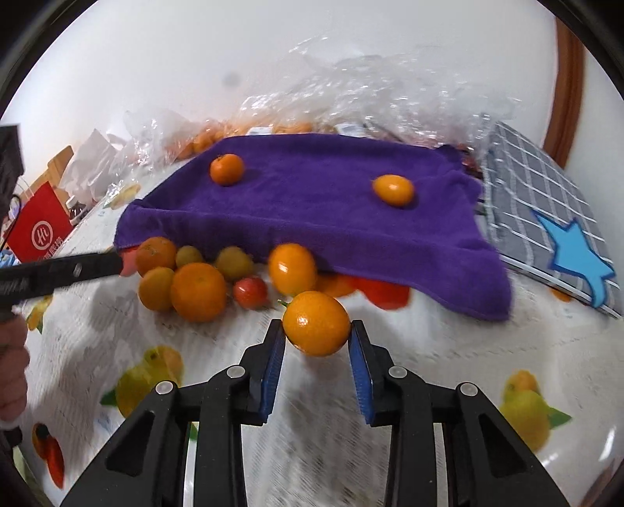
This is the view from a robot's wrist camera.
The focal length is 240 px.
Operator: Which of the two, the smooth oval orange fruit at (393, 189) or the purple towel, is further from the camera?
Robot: The purple towel
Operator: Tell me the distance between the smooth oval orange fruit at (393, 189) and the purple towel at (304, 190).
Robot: 9.6 cm
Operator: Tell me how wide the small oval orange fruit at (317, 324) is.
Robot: 3.1 cm
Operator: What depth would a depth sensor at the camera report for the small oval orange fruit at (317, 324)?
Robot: 10.2 cm
